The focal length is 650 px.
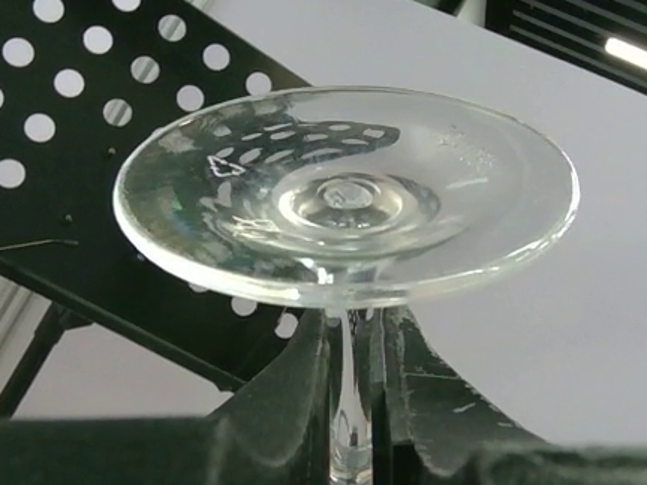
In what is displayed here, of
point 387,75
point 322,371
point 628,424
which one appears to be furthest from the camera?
point 387,75

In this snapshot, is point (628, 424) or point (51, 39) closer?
point (51, 39)

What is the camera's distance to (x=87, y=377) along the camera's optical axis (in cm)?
87.8

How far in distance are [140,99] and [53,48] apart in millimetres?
76

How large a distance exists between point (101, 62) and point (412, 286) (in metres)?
0.483

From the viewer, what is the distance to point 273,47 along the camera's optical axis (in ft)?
2.904

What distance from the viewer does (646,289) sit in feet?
2.372

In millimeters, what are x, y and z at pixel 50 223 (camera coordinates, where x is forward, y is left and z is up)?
(532, 219, 15)

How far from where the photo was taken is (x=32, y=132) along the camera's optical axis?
529mm

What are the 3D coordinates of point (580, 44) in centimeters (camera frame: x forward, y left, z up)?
(291.3, -119.6, 92.3)

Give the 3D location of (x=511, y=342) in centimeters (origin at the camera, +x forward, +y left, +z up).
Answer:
(75.1, -22.1, -11.7)

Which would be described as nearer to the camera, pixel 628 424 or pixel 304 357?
pixel 304 357

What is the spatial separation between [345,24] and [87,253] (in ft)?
1.625

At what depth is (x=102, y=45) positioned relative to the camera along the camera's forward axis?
1.772ft

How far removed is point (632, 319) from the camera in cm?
72.2

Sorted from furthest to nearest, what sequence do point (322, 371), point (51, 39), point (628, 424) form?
point (628, 424) → point (51, 39) → point (322, 371)

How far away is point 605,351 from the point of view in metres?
0.724

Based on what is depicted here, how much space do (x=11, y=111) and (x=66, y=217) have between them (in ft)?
0.307

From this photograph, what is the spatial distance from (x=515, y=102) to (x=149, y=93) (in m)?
0.458

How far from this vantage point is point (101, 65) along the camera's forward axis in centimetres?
54.1

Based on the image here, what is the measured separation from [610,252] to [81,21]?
60.3cm

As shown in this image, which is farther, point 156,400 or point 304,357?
point 156,400

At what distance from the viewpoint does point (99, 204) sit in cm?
54.3
